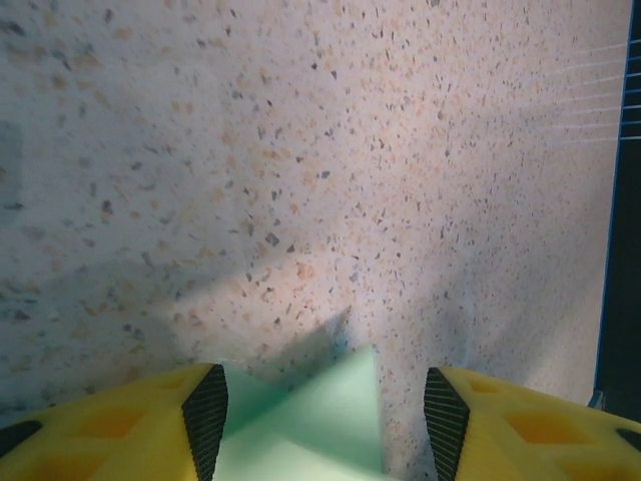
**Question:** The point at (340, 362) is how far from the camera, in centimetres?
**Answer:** 14.1

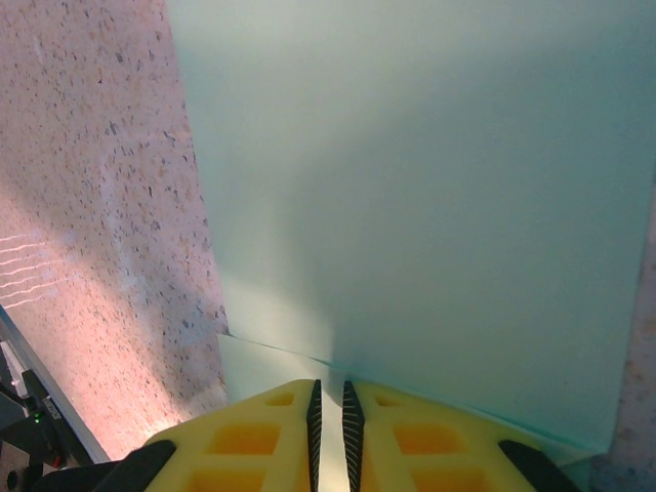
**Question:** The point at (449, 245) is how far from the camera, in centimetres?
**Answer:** 6.6

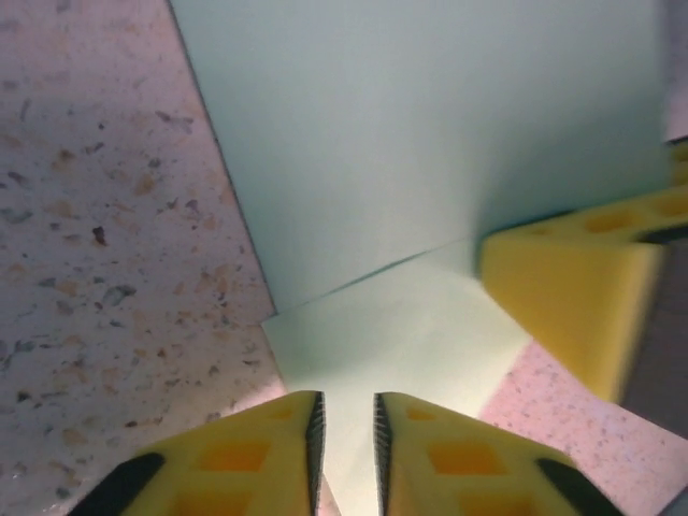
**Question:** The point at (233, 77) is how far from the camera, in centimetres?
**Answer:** 8.5

